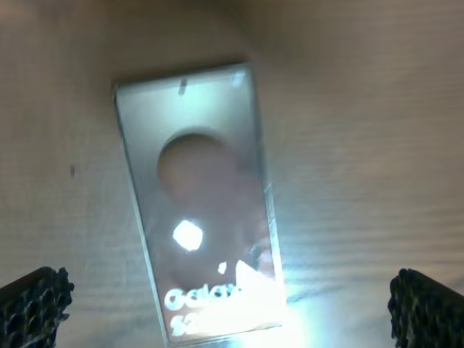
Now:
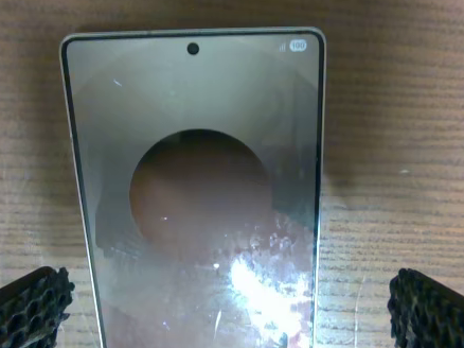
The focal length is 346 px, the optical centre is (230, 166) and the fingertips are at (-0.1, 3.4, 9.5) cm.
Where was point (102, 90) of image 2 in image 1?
[137, 115]
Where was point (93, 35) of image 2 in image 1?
[130, 84]
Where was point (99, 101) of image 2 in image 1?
[136, 121]
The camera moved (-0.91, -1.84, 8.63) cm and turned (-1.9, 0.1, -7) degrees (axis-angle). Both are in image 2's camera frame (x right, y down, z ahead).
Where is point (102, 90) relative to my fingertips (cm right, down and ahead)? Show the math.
Match in image 1: (137, 115)
Lens distortion: small
Without the rotation = (137, 115) rotated by (1.9, -0.1, 7) degrees = (143, 92)
Parallax in x = 143 - 102 = 41 px
Pixels from centre = 143 - 230 = -87 px
Depth = (focal length * move right - pixels from centre * move ahead) / parallax = (346 * (-0.91) - (-87) * 8.63) / 41 = (-314.86 - (-750.81)) / 41 = 435.95 / 41 = 10.6 cm
Right of the camera = (x - centre x) * depth / focal length = (102 - 230) * 10.6 / 346 = -3.9 cm
Down from the camera = (y - centre y) * depth / focal length = (90 - 166) * 10.6 / 346 = -2.3 cm
Offset = (right, down, depth) - fingertips = (-3.9, -2.3, 10.6) - (-0.1, 3.4, 9.5) = (-3.8, -5.7, 1.1) cm
Between the fingers? no
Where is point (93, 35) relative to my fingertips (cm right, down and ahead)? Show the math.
Match in image 1: (130, 84)
Lens distortion: small
Without the rotation = (130, 84) rotated by (1.9, -0.1, 7) degrees = (140, 60)
Parallax in x = 140 - 93 = 47 px
Pixels from centre = 140 - 230 = -90 px
Depth = (focal length * move right - pixels from centre * move ahead) / parallax = (346 * (-0.91) - (-90) * 8.63) / 47 = (-314.86 - (-776.7)) / 47 = 461.84 / 47 = 9.8 cm
Right of the camera = (x - centre x) * depth / focal length = (93 - 230) * 9.8 / 346 = -3.9 cm
Down from the camera = (y - centre y) * depth / focal length = (35 - 166) * 9.8 / 346 = -3.7 cm
Offset = (right, down, depth) - fingertips = (-3.9, -3.7, 9.8) - (-0.1, 3.4, 9.5) = (-3.8, -7.1, 0.3) cm
Between the fingers? no
